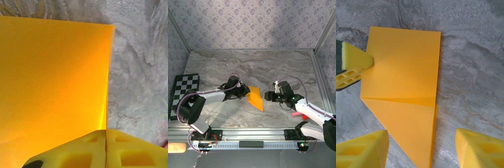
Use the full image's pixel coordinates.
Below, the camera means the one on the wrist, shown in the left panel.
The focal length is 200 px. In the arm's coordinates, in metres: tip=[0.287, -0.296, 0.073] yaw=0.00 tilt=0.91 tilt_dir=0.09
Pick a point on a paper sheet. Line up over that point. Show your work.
Paper sheet: pixel (44, 95)
Where the gripper would land: (36, 101)
Error right in the picture ≈ 0.007 m
Error up in the picture ≈ 0.002 m
Picture right, in the arm's axes = (cos(yaw), sin(yaw)) = (cos(0.00), sin(0.00)) = (1.000, 0.000)
Picture up, in the arm's axes = (-sin(yaw), cos(yaw)) = (0.000, 1.000)
Move = error right × picture right + error up × picture up = 0.007 × (1.000, 0.000) + 0.002 × (0.000, 1.000) = (0.007, 0.002) m
New position = tip + move = (0.287, -0.296) + (0.007, 0.002) = (0.294, -0.294) m
Distance to move = √(0.007² + 0.002²) = 0.007 m
Lined up before moving (within 0.02 m)? 0.007 < 0.02, so yes
